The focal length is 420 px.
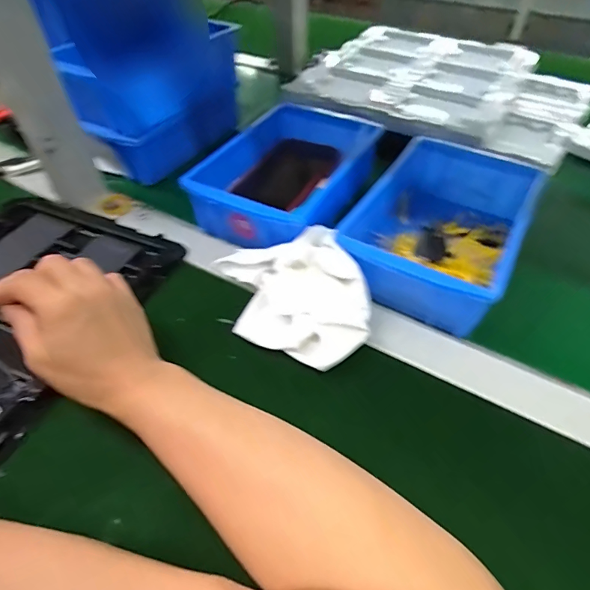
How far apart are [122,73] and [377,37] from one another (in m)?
0.439

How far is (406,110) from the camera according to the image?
54.3cm

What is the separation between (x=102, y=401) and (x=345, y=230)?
22.3 cm

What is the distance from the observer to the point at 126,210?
0.462m

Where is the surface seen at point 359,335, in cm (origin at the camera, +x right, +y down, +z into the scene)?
(5.1, 3.2, 33.2)

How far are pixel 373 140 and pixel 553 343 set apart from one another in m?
0.435

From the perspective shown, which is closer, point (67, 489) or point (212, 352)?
point (67, 489)

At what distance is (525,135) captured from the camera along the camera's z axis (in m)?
0.533

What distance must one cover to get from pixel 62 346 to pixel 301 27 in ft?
2.110

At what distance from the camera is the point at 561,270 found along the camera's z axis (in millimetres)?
601

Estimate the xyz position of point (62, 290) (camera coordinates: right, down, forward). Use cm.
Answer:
(-15.0, -0.3, 26.8)

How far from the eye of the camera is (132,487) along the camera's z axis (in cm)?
26.1

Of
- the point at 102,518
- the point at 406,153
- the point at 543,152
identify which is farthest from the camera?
the point at 543,152

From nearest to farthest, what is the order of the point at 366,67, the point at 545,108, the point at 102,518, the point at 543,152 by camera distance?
1. the point at 102,518
2. the point at 543,152
3. the point at 545,108
4. the point at 366,67

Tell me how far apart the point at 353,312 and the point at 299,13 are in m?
0.561

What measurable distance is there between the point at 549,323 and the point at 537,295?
0.051 m

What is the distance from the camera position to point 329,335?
1.089 ft

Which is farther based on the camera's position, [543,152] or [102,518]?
[543,152]

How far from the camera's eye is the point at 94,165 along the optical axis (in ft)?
1.702

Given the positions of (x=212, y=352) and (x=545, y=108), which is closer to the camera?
(x=212, y=352)

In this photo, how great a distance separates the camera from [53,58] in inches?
18.10

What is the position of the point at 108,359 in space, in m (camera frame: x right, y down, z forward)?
(-0.121, 0.041, 0.268)

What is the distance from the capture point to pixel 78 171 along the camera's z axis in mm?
533
